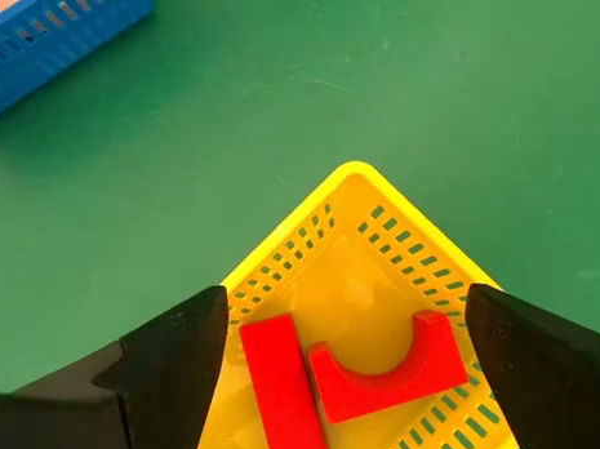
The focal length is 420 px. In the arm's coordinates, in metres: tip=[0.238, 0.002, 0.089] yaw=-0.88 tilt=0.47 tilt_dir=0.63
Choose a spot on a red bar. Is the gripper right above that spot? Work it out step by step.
Red bar: pixel (297, 444)
Going straight down, the gripper lands at: (324, 300)
Offset right in the picture ~ -0.013 m
Offset up in the picture ~ -0.063 m
Picture right, in the arm's axes = (cos(yaw), sin(yaw)) = (cos(-0.88), sin(-0.88)) = (0.637, -0.771)
Picture up, in the arm's axes = (-sin(yaw), cos(yaw)) = (0.771, 0.637)
Move = offset right * picture right + offset up * picture up = -0.013 * (0.637, -0.771) + (-0.063) * (0.771, 0.637) = (-0.057, -0.030) m
New position = tip + move = (0.238, 0.002) + (-0.057, -0.030) = (0.181, -0.028) m
Length of the move = sqrt((-0.057)**2 + (-0.030)**2) = 0.064 m
Lined up (within 0.02 m)? 0.064 >= 0.02, so no
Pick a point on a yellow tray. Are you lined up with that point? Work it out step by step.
Yellow tray: pixel (354, 265)
Going straight down, the gripper lands at: (324, 300)
Offset right in the picture ~ 0.014 m
Offset up in the picture ~ 0.017 m
Picture right, in the arm's axes = (cos(yaw), sin(yaw)) = (cos(-0.88), sin(-0.88)) = (0.637, -0.771)
Picture up, in the arm's axes = (-sin(yaw), cos(yaw)) = (0.771, 0.637)
Move = offset right * picture right + offset up * picture up = 0.014 * (0.637, -0.771) + 0.017 * (0.771, 0.637) = (0.022, 0.000) m
New position = tip + move = (0.238, 0.002) + (0.022, 0.000) = (0.260, 0.002) m
Length of the move = sqrt(0.022**2 + 0.000**2) = 0.022 m
Lined up (within 0.02 m)? 0.022 >= 0.02, so no
